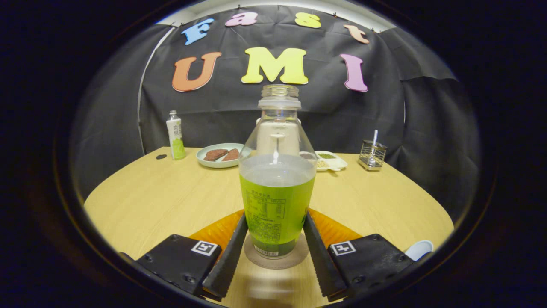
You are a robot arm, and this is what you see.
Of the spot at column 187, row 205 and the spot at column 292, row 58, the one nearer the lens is the spot at column 187, row 205.
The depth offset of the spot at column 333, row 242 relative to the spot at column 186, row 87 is -45.1 cm.
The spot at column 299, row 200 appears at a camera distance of 9.8 cm.
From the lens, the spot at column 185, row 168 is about 36.1 cm away.
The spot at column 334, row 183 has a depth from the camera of 33.6 cm.
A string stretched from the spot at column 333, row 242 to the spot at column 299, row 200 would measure 4.8 cm.
